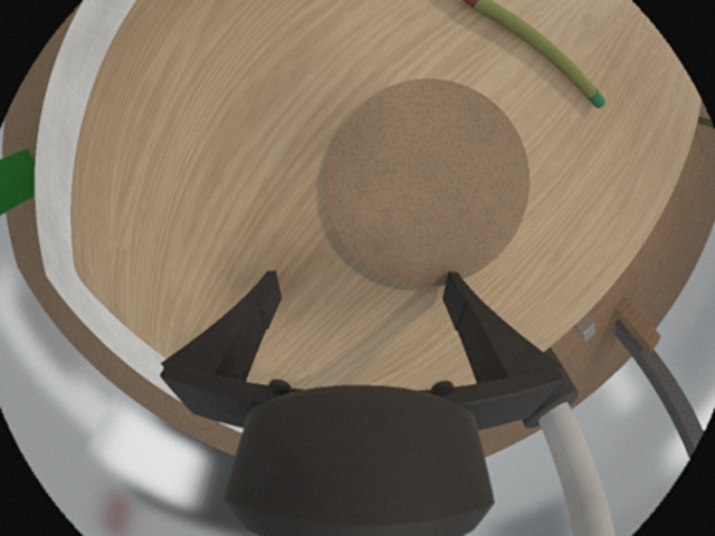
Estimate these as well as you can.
(1) Depth estimate for the coaster near (427, 182), please.
A. 8.8cm B. 13.4cm C. 20.4cm D. 5.8cm
Solution: A
(2) What's the z-distance of pixel (506, 280) from the camera?
A. 11.6cm B. 5.7cm
Solution: A
(3) Identify whichever of pixel (108, 242) and pixel (577, 345) lies farther from the camera.
A. pixel (577, 345) B. pixel (108, 242)
Solution: A
(4) What's the 3D distance the coaster near (427, 182) to pixel (373, 213)?
A. 2.5cm B. 0.8cm C. 1.5cm D. 4.4cm
Solution: A
